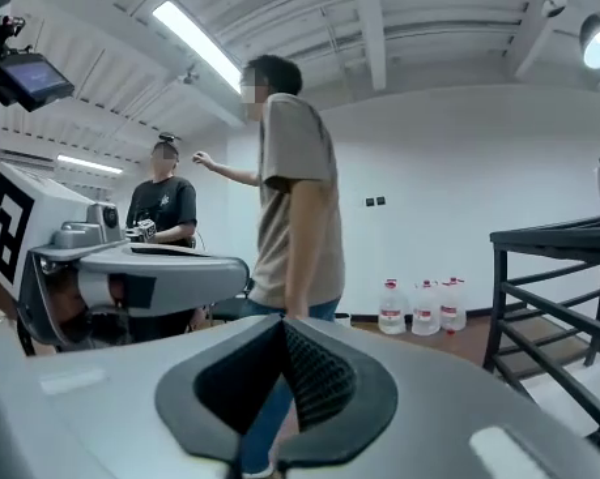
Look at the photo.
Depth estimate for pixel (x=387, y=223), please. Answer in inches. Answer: ~69.9 inches.
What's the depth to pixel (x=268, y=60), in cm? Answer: ~51.4 centimetres.
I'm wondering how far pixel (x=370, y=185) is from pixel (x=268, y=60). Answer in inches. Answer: ~59.3 inches.
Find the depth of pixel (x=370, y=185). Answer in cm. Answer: ~180.0 centimetres.
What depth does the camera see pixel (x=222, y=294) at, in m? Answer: ~0.115 metres.
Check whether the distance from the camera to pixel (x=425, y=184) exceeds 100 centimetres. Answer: Yes.
